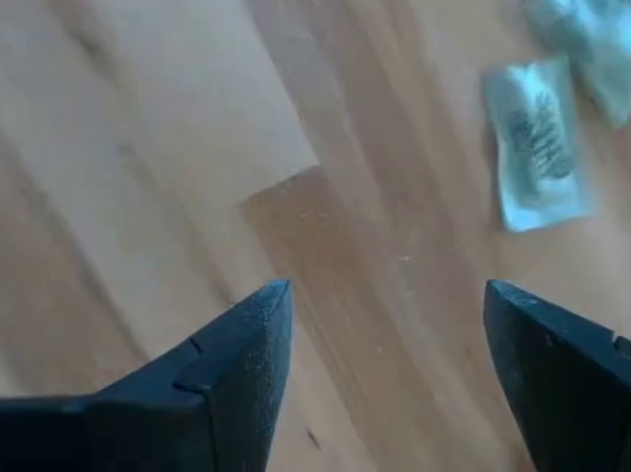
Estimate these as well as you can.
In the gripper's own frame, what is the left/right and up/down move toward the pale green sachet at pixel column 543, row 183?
Right by 2.5 inches and up by 0.2 inches.

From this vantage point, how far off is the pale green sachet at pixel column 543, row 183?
7.0 inches.

